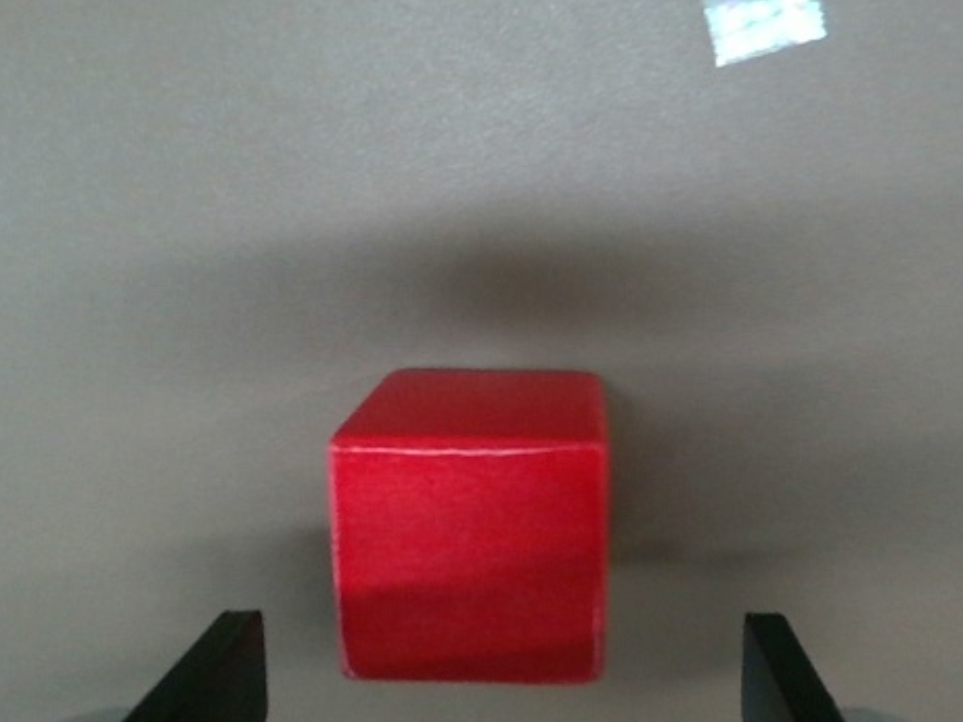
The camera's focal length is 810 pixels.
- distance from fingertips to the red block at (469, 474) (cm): 5
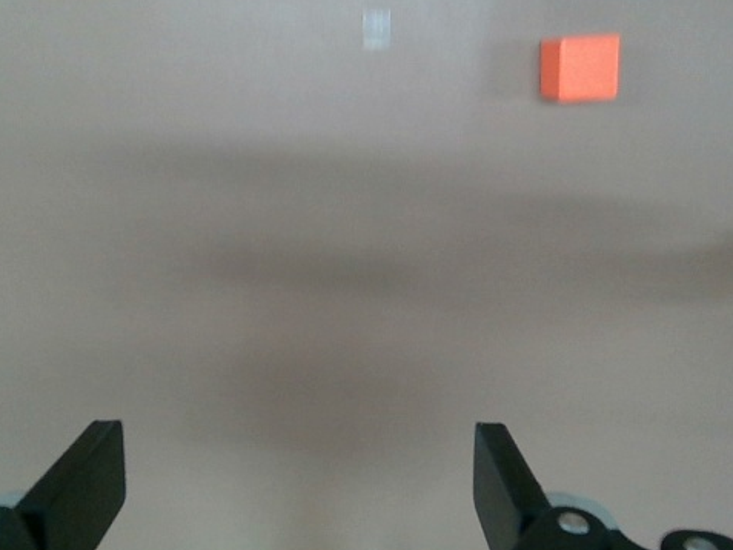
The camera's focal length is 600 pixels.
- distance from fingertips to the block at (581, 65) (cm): 43
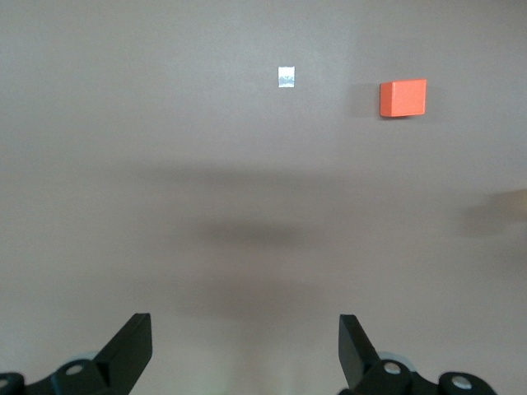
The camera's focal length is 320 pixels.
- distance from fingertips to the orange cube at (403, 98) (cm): 41
